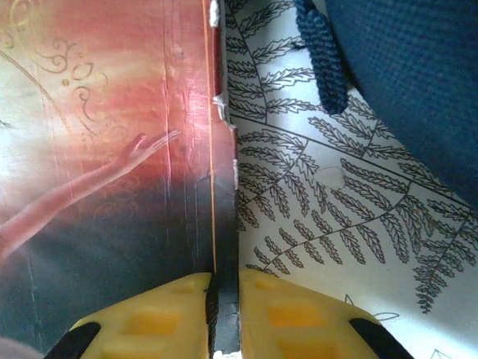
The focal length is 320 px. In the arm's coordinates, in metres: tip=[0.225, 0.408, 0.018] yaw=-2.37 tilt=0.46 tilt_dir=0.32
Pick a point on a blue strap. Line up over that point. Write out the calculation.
Blue strap: pixel (315, 57)
Spot straight below the gripper: (223, 284)
Gap right in the picture ~ 0.023 m
Gap up in the picture ~ 0.063 m
Picture right, in the arm's axes = (cos(yaw), sin(yaw)) = (cos(-2.37), sin(-2.37)) = (-0.717, -0.697)
Picture up, in the arm's axes = (-sin(yaw), cos(yaw)) = (0.697, -0.717)
Move = gap right * picture right + gap up * picture up = 0.023 * (-0.717, -0.697) + 0.063 * (0.697, -0.717) = (0.027, -0.061) m
New position = tip + move = (0.225, 0.408) + (0.027, -0.061) = (0.252, 0.347) m
Length of the move = sqrt(0.027**2 + (-0.061)**2) = 0.067 m
Lined up before moving (within 0.02 m)? 0.067 >= 0.02, so no
